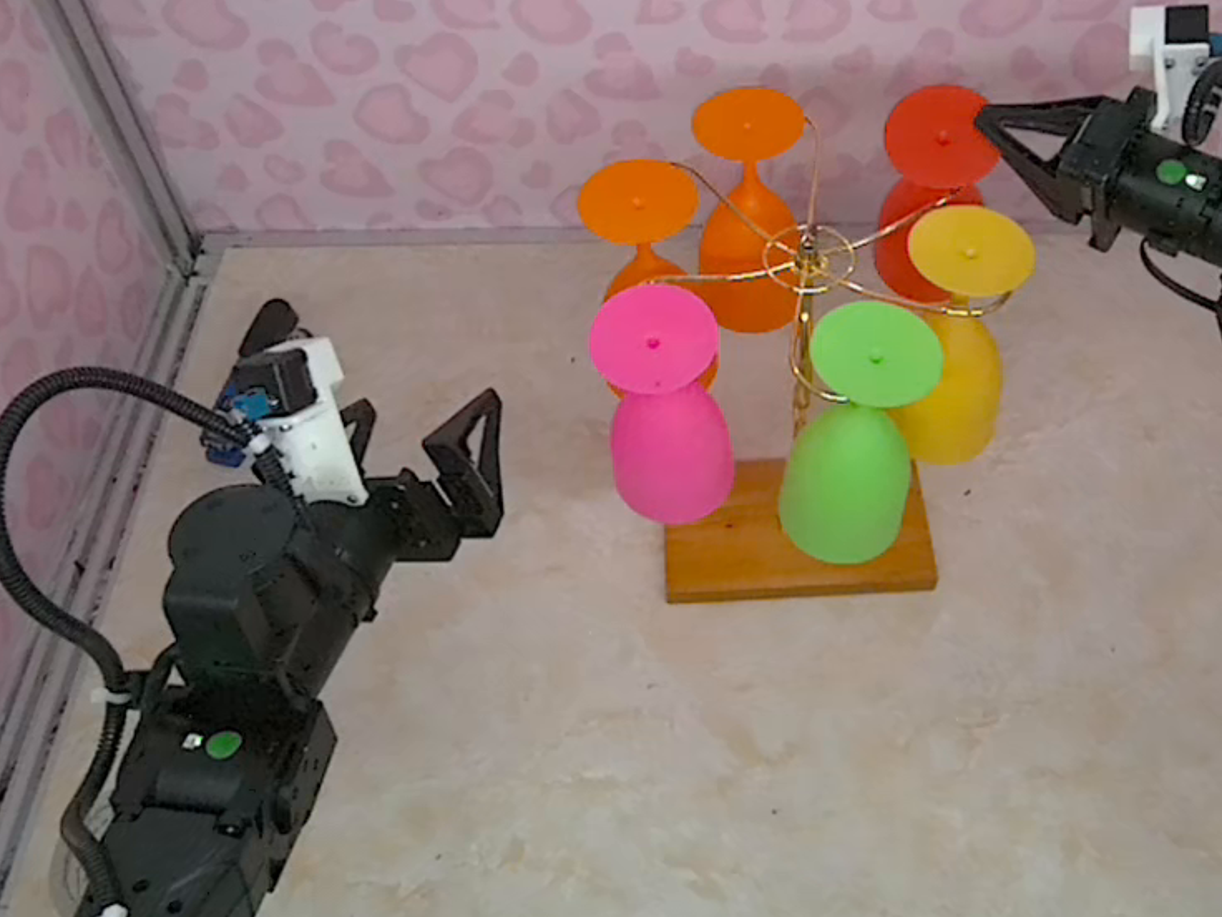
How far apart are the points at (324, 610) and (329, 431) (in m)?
0.09
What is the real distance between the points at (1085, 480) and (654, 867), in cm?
47.1
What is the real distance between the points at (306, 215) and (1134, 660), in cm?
87.0
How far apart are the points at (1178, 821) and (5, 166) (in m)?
1.02
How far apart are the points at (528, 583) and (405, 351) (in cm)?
26.8
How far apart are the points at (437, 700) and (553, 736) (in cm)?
9.6
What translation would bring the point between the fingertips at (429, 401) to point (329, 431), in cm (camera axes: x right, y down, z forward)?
-2.9, 1.1, -10.6
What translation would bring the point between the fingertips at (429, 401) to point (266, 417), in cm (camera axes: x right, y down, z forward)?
-5.4, 0.2, -13.1
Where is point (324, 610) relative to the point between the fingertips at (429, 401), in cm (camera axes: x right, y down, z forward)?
-2.4, 10.1, -13.0
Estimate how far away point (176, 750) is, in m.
0.57
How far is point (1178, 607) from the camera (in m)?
0.97
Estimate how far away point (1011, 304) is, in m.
0.73
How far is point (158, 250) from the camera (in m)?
1.23
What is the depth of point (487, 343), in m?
1.15
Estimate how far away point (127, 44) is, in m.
1.09
